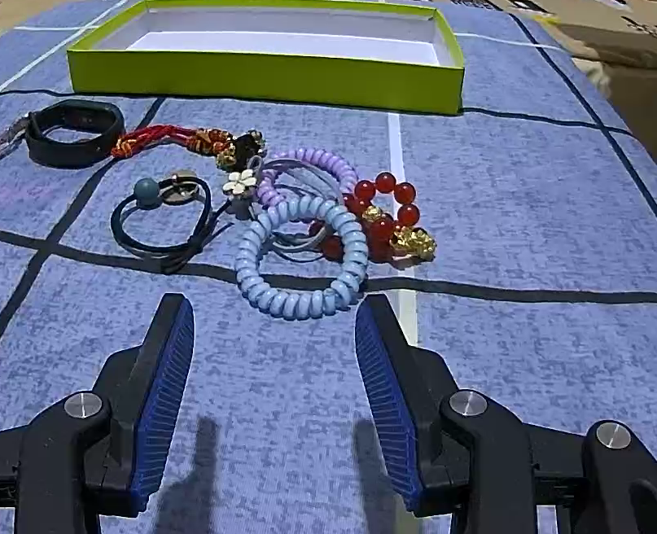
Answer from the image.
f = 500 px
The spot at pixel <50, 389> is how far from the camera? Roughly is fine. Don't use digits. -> Fifteen centimetres.
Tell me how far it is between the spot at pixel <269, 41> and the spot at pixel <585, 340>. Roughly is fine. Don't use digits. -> Thirty-four centimetres.
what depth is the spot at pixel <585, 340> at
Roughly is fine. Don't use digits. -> Eighteen centimetres.
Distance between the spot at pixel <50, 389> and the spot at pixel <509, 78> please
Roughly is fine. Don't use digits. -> Thirty-seven centimetres.
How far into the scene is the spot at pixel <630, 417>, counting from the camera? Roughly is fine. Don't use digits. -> Fifteen centimetres.
